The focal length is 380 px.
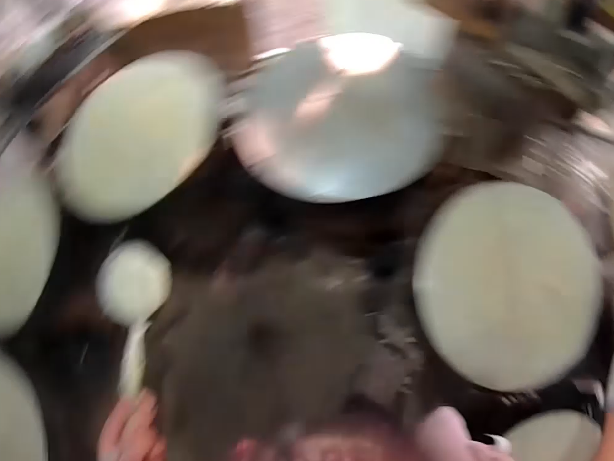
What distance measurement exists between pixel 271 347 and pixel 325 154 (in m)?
0.942

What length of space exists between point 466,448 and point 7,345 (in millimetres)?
963

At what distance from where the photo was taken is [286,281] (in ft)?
4.456

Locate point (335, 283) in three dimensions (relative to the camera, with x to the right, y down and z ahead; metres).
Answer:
(0.104, 0.190, 1.356)

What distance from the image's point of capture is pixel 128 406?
333 mm

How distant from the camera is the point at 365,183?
65.0 cm

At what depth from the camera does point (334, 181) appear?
654 mm

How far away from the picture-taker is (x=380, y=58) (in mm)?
719

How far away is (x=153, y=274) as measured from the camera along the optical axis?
436 millimetres

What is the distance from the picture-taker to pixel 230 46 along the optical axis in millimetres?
1333

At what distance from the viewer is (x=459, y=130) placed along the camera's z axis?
0.744m

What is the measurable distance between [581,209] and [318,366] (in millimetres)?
1325

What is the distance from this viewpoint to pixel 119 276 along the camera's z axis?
0.437m

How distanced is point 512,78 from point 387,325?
0.952m

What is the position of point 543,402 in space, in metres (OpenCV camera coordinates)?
(0.504, 0.357, 0.626)

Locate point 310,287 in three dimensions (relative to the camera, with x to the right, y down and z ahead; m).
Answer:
(0.013, 0.207, 1.360)
